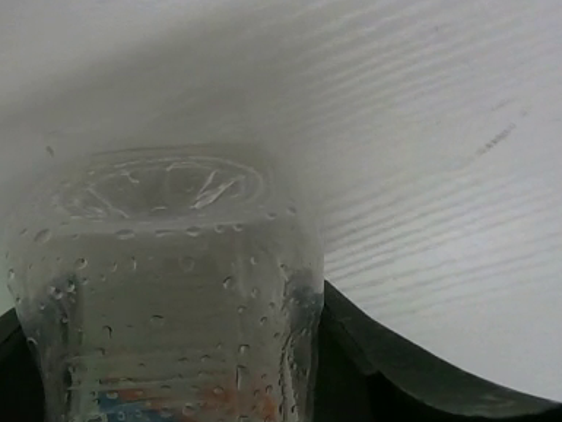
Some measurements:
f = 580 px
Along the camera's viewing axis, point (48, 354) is 101 mm out.
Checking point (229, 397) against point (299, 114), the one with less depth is point (229, 397).
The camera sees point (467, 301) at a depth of 175 mm.
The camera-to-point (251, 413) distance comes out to 110 mm.
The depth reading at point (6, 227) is 154 mm.
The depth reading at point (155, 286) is 103 mm.
